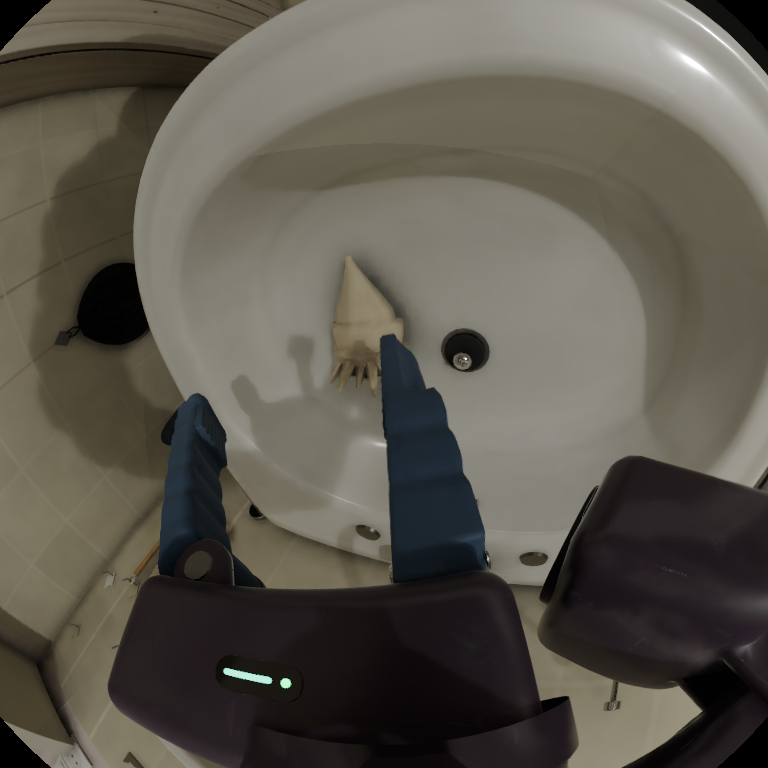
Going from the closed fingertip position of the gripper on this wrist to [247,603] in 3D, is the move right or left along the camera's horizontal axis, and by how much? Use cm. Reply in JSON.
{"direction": "left", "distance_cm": 2.9}

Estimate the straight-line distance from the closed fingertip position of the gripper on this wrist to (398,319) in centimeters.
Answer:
13.9

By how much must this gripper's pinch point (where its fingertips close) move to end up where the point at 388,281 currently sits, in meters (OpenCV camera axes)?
(0.004, -0.097, 0.125)

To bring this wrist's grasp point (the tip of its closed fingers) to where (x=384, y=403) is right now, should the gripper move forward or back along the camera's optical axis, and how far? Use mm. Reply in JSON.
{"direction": "back", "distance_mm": 77}

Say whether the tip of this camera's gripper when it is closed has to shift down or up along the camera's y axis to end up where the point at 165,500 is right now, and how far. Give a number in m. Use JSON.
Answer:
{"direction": "down", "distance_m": 0.061}

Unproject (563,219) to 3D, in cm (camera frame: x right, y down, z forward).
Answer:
(16.2, -14.8, 21.5)

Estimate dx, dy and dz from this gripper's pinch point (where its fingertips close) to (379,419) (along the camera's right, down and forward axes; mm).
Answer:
(-7, 63, 224)

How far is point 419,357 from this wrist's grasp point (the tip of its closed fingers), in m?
0.172

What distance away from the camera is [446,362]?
1.145ft

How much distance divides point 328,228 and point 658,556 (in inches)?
13.60

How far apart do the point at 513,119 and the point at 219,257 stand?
29.6 cm

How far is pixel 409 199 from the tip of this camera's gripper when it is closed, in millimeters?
173

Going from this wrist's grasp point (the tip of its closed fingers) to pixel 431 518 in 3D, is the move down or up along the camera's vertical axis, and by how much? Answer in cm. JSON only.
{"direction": "down", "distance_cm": 4.6}

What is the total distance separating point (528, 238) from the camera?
0.241 meters

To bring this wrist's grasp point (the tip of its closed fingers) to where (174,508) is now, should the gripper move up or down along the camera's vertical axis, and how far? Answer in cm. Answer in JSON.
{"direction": "down", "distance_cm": 6.0}

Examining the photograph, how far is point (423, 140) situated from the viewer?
0.595 ft

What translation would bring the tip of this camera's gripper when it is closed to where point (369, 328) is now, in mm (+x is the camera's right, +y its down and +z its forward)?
(-15, -40, 101)

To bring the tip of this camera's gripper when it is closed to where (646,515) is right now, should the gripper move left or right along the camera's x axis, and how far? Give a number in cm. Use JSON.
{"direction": "right", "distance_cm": 5.4}

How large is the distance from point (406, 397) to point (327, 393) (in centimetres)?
31.7

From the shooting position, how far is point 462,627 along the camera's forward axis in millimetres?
39
